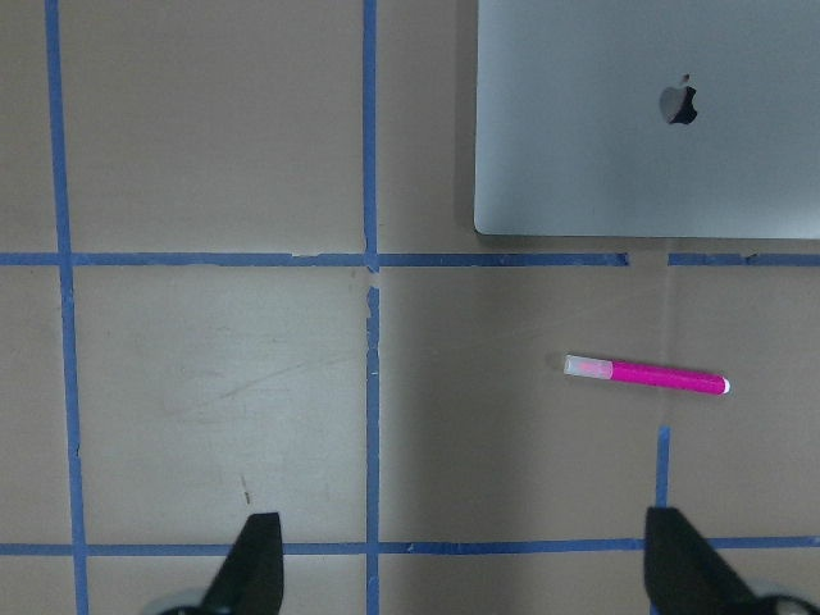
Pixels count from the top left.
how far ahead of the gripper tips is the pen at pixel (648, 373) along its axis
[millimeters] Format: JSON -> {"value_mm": 317}
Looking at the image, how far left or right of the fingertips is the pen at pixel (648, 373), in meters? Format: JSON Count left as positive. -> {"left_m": -0.174}
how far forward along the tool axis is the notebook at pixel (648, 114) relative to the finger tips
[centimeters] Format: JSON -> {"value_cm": 31.9}
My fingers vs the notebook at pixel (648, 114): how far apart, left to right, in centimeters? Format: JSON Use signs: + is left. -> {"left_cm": -16.6}
